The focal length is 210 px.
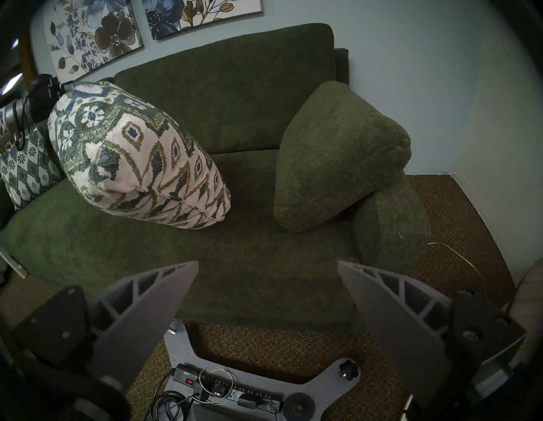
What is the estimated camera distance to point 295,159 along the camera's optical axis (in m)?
0.437

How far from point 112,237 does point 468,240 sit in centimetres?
158.6

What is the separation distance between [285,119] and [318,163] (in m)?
0.468

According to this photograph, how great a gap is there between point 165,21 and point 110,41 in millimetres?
406

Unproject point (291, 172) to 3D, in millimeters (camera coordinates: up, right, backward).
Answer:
(77, 49, -428)

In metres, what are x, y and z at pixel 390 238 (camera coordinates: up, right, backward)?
(-0.051, 0.210, -0.339)

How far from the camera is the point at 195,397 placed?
1.733ft

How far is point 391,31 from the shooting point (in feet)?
2.671

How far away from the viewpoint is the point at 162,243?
540 millimetres

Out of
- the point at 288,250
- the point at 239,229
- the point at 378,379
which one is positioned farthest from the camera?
the point at 378,379

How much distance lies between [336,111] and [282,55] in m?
0.459

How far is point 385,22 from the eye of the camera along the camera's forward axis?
78.6cm

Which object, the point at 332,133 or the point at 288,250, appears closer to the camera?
the point at 332,133

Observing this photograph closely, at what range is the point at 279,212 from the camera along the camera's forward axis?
1.397 ft

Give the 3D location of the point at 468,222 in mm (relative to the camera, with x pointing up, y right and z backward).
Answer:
(-80, 1149, -993)

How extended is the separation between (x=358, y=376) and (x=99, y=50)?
2.057 meters

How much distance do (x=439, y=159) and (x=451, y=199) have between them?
1.002 feet

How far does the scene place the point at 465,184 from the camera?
1.139 m

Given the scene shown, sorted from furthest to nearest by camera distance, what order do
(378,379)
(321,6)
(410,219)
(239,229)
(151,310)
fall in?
(321,6), (378,379), (239,229), (410,219), (151,310)

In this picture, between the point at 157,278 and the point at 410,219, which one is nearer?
the point at 157,278

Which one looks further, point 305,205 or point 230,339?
point 230,339

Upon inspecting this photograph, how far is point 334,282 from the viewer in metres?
0.419

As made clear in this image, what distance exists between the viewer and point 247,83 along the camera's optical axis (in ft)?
2.415
